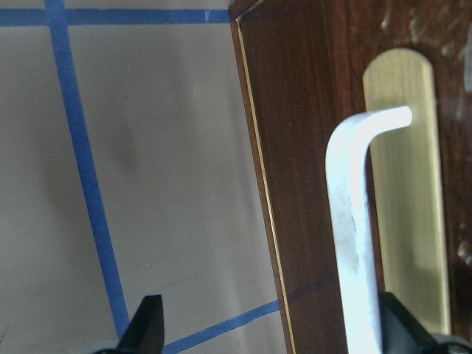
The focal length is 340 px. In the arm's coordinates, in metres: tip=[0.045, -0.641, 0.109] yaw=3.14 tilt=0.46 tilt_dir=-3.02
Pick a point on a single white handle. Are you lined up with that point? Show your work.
Single white handle: pixel (353, 222)
Spot straight below the gripper: (191, 247)
Error right in the picture ≈ 0.017 m
Error up in the picture ≈ 0.042 m
Picture right, in the arm's axes = (cos(yaw), sin(yaw)) = (cos(3.14), sin(3.14)) = (-1.000, 0.002)
Picture up, in the arm's axes = (-sin(yaw), cos(yaw)) = (-0.002, -1.000)
Move = error right × picture right + error up × picture up = 0.017 × (-1.000, 0.002) + 0.042 × (-0.002, -1.000) = (-0.017, -0.042) m
Target = tip + move = (0.045, -0.641) + (-0.017, -0.042) = (0.028, -0.683) m
Distance to move = √((-0.017)² + (-0.042)²) = 0.045 m
Lined up (within 0.02 m)? 0.045 ≥ 0.02, so no
